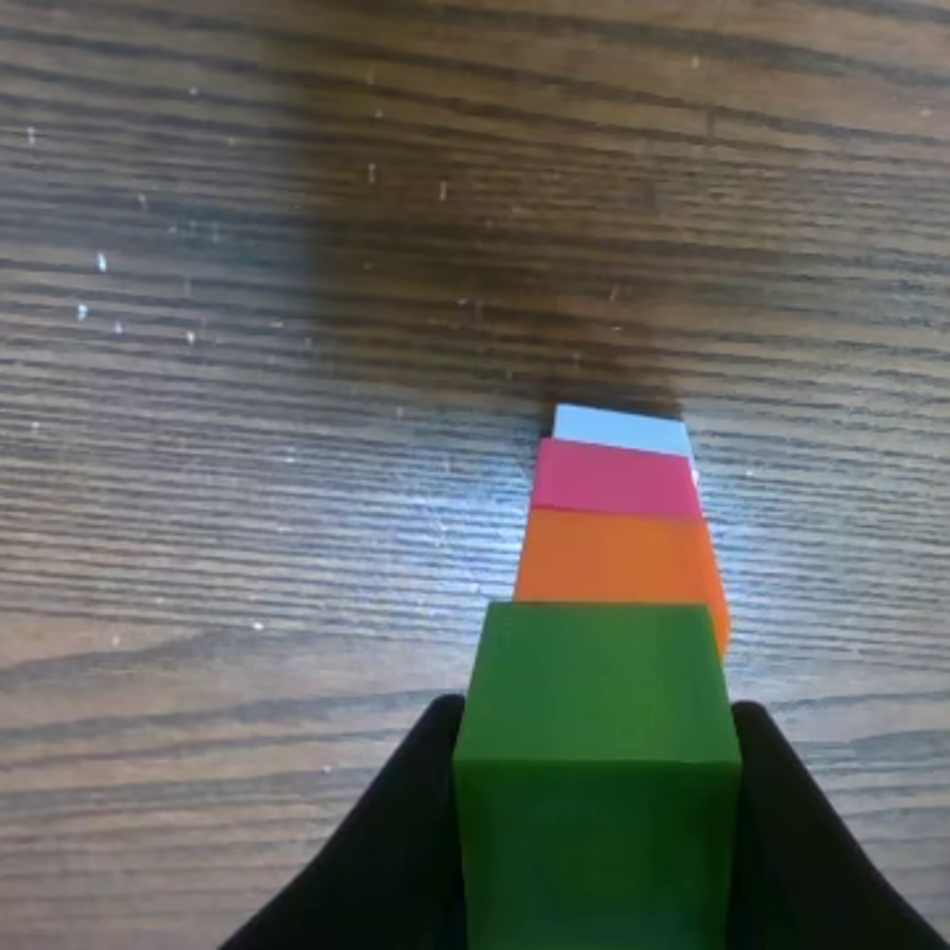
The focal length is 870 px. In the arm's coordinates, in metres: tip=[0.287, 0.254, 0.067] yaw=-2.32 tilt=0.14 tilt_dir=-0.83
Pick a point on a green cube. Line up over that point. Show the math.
Green cube: pixel (600, 766)
Going straight down, the gripper lands at: (594, 749)
Gap right in the picture ≈ 0.000 m
Gap up in the picture ≈ 0.011 m
Picture right, in the arm's axes = (cos(yaw), sin(yaw)) = (cos(-2.32), sin(-2.32)) = (-0.681, -0.732)
Picture up, in the arm's axes = (-sin(yaw), cos(yaw)) = (0.732, -0.681)
Move = gap right * picture right + gap up * picture up = 0.000 * (-0.681, -0.732) + 0.011 * (0.732, -0.681) = (0.008, -0.007) m
Goal = tip + move = (0.287, 0.254) + (0.008, -0.007) = (0.295, 0.247) m
Distance to move = sqrt(0.008^2 + (-0.007)^2) = 0.011 m
Lined up to begin with (within 0.02 m)? 0.011 < 0.02, so yes
